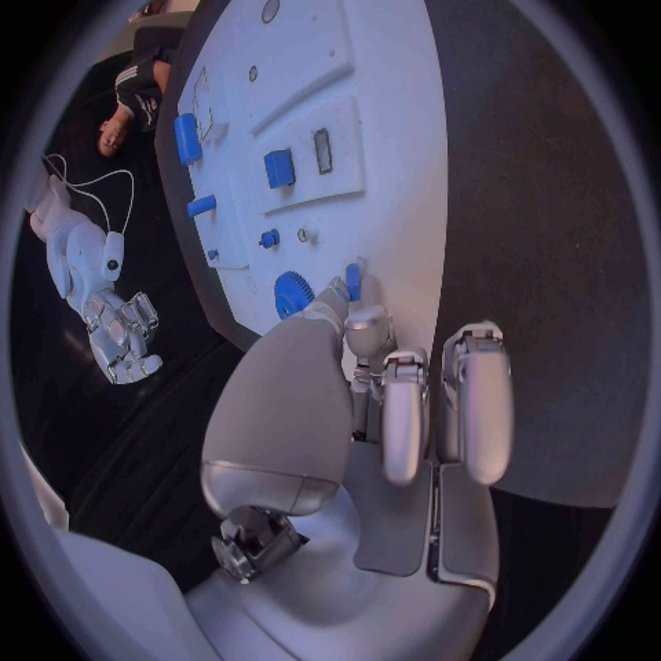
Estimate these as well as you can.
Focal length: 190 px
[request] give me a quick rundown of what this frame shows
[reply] A grey robot hand is reaching onto a white board with blue parts on it, with another robot hand and a person off to the left against a dark background.
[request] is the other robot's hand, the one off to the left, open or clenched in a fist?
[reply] It's open, with its fingers spread out.
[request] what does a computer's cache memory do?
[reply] It keeps recently or often used data close to the processor so it can be fetched faster.
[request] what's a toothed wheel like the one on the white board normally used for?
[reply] It meshes with other toothed parts to pass on rotation and torque.
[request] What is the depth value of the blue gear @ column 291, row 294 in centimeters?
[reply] The depth is 20.1 centimeters.
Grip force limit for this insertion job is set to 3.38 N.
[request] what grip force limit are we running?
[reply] 3.38 N
